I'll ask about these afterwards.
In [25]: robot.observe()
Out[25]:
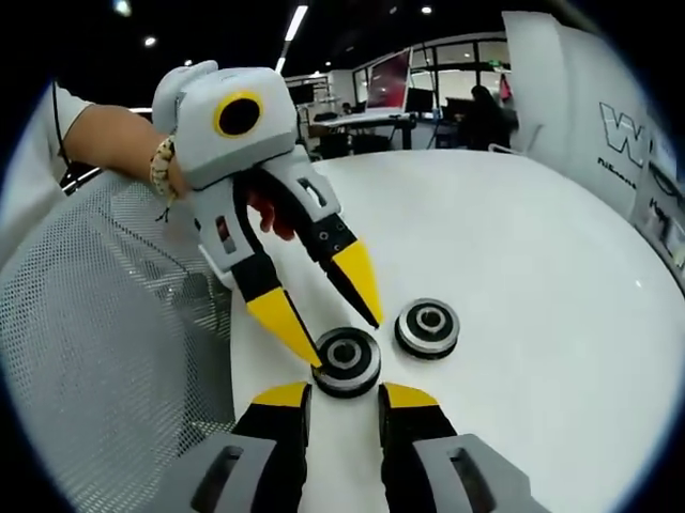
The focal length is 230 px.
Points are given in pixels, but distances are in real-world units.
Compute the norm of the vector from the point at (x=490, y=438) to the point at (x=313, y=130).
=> approx. 438.2 cm
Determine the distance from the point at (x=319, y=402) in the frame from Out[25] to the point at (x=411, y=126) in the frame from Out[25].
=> approx. 82.0 cm
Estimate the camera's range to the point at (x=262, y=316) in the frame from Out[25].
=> approx. 11.2 cm
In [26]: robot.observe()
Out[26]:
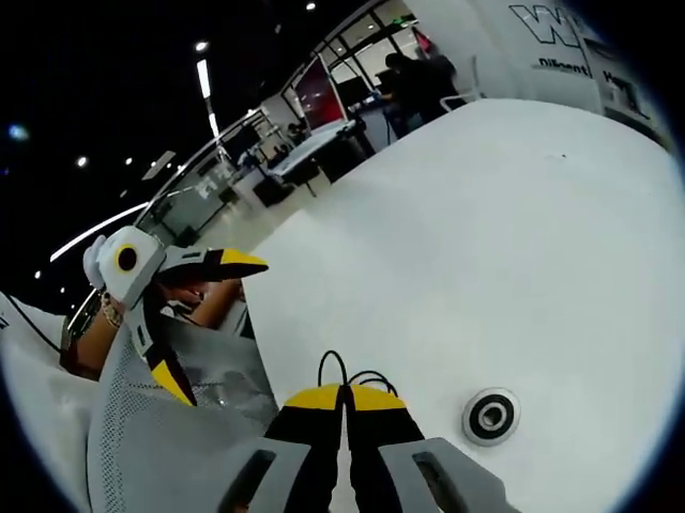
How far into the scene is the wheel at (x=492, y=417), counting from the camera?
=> approx. 10.0 cm
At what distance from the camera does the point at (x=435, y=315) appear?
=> approx. 19.3 cm
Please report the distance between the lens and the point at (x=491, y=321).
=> approx. 16.0 cm
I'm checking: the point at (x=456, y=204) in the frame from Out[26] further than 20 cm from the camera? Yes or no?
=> yes
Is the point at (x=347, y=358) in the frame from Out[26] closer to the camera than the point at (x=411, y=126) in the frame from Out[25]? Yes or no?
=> yes
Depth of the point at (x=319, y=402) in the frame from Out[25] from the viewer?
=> approx. 12.1 cm
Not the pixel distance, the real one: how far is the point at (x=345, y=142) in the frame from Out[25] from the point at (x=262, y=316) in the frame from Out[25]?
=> approx. 361.2 cm
